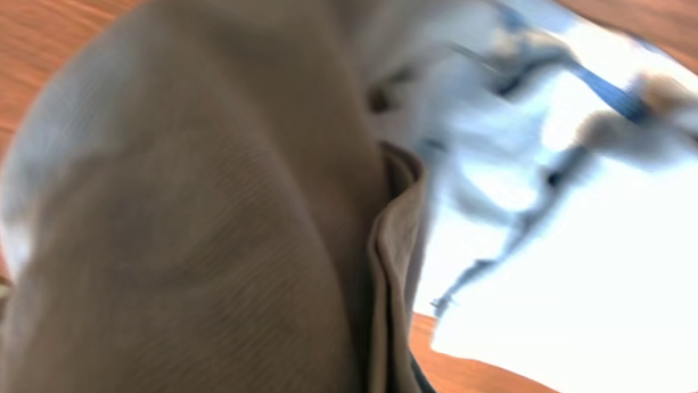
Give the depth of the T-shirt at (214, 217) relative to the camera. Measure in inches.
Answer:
2.9
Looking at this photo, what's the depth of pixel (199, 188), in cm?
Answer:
7.6
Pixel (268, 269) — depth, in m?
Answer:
0.069
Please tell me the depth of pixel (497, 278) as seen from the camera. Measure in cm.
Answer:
21.0
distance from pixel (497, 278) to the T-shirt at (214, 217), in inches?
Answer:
7.1
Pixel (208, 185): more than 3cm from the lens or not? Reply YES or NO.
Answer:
YES
